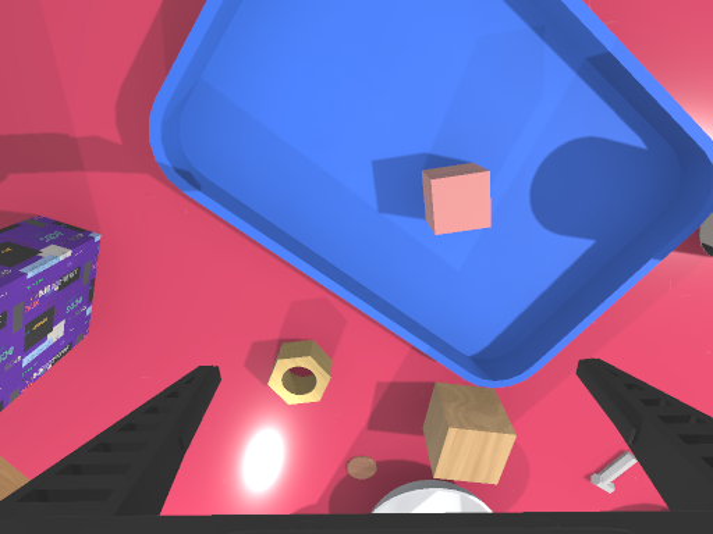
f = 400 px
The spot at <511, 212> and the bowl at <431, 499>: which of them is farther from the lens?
It's the bowl at <431, 499>.
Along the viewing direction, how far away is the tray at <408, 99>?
Looks like 22.6 cm.
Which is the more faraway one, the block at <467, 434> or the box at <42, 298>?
Probably the block.
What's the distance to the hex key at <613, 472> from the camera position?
The camera is 33.2 cm from the hex key at <613, 472>.
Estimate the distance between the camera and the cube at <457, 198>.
Roughly 21.6 cm.
